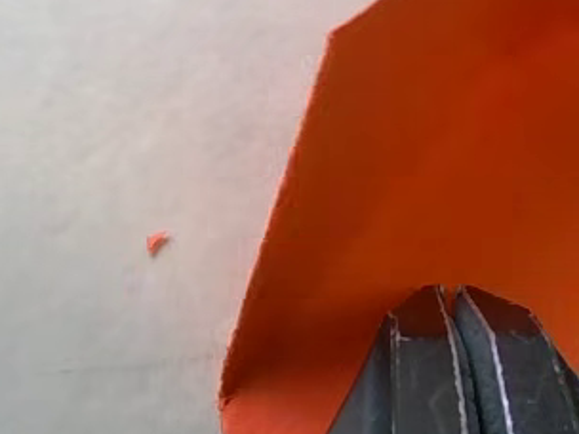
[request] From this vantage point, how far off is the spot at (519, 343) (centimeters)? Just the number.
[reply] 7.2
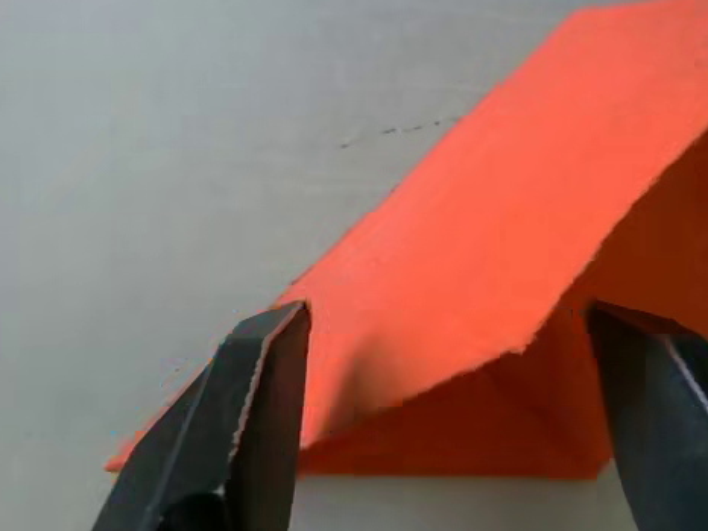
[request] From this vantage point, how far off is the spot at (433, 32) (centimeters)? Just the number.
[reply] 15.7
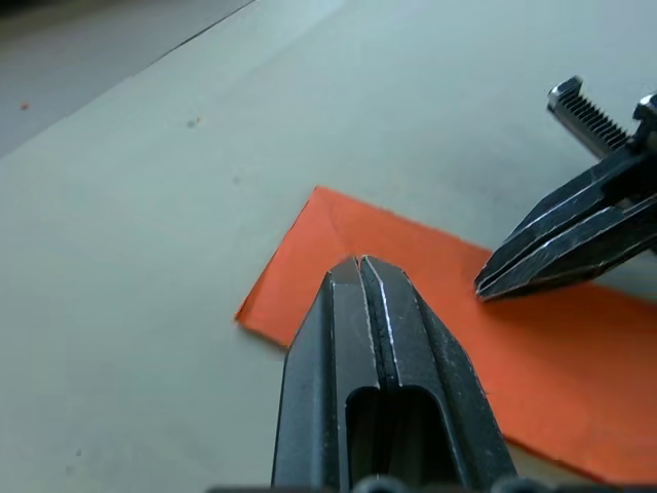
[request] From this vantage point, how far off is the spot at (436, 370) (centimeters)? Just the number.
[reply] 6.2
